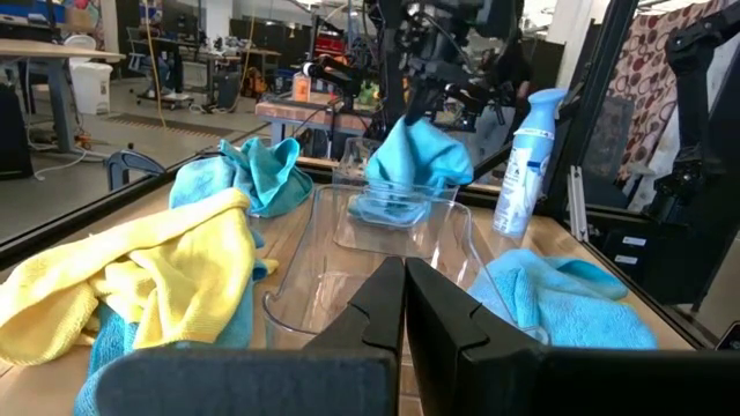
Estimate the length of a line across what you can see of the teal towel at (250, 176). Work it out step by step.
Actual size ≈ 21.5 cm
Endpoints: (176, 174), (311, 178)
Size in pixels = √((311 - 176)² + (178 - 174)²) = 135 px
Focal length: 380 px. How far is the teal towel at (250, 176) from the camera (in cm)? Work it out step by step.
Distance = focal length · actual size / size in pixels = 380 · 21.5 / 135 = 60.5 cm
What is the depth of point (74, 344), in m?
0.292
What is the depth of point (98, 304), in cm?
30.1
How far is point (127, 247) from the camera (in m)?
0.327
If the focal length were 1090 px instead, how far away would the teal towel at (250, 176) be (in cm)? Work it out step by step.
Distance = focal length · actual size / size in pixels = 1090 · 21.5 / 135 = 173.6 cm
